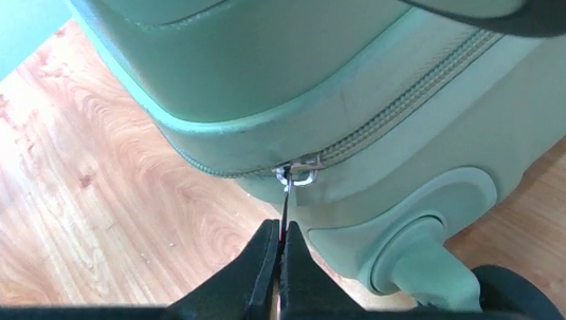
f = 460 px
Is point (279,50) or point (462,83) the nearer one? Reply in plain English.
Of point (279,50) and point (462,83), the shallower in depth is point (279,50).
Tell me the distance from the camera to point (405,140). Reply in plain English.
The image puts point (405,140) at a depth of 14.1 cm.
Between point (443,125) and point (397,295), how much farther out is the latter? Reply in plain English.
The distance from the camera to point (397,295) exceeds that to point (443,125) by 8.9 cm.
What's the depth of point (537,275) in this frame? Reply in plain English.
The z-distance from the camera to point (537,275) is 21.1 cm.
